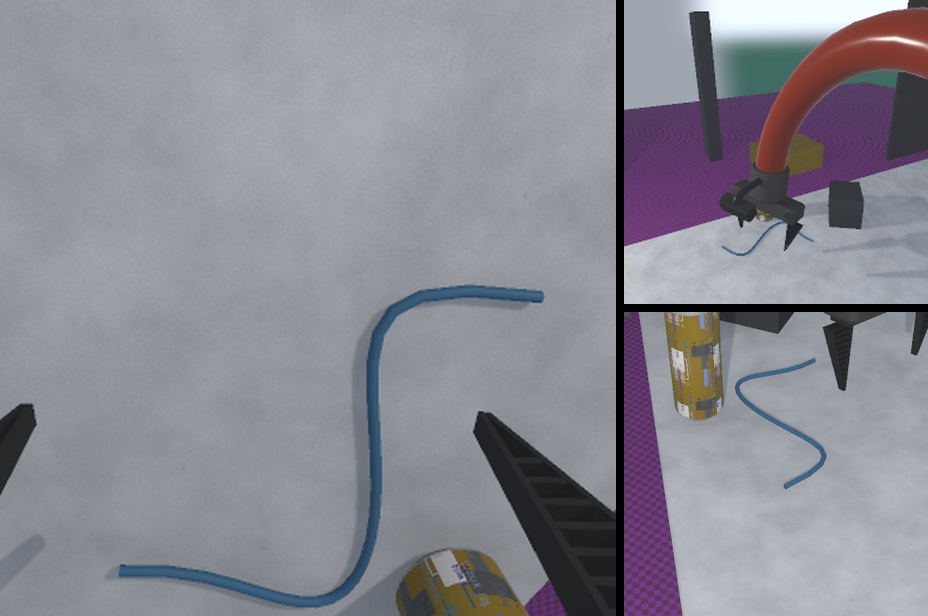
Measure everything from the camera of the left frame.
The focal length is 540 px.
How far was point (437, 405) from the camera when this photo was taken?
24.2 cm

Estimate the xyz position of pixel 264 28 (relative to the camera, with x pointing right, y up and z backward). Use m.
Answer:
(-0.014, 0.091, -0.170)

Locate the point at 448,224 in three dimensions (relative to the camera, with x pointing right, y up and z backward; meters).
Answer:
(0.052, 0.032, -0.210)

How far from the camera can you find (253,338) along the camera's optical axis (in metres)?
0.21

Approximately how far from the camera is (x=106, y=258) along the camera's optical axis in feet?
0.62

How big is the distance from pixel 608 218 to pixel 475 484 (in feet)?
0.42

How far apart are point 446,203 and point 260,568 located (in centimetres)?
18.5

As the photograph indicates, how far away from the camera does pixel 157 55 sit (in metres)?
0.17

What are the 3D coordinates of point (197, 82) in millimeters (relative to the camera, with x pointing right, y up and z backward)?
(-37, 75, -172)

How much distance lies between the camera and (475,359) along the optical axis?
23.6 cm

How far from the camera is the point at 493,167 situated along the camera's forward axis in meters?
0.20

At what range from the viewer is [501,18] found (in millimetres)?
184

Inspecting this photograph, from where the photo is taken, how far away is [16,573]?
9.30 inches

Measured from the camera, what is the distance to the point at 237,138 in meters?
0.18
